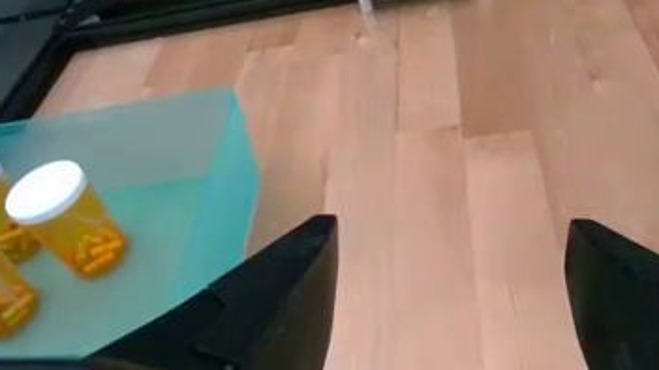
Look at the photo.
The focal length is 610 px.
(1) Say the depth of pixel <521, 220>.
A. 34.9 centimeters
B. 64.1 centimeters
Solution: A. 34.9 centimeters
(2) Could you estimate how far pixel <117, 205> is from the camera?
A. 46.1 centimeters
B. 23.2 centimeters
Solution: A. 46.1 centimeters
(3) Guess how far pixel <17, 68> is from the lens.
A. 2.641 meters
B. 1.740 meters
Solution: A. 2.641 meters
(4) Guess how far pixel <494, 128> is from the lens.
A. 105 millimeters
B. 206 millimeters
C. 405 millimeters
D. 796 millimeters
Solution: C. 405 millimeters
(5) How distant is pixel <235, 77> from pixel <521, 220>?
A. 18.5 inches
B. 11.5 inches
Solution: B. 11.5 inches
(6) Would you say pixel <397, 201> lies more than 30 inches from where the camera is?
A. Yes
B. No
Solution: B. No
